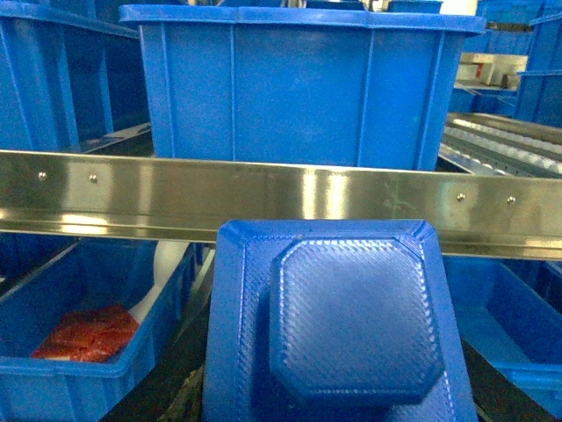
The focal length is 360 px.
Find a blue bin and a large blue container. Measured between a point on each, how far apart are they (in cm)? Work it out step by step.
Blue bin: pixel (506, 321), depth: about 98.9 cm
Large blue container: pixel (332, 327), depth: about 6.0 cm
Difference across the image: about 65.7 cm
Depth difference = 98.9 - 6.0 = 92.9 cm
Straight-line distance = sqrt(difference across the image^2 + depth difference^2) = sqrt(65.7^2 + 92.9^2) = 113.8 cm
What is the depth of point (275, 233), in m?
0.069
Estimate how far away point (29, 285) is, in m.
0.814
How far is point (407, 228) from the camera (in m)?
0.069
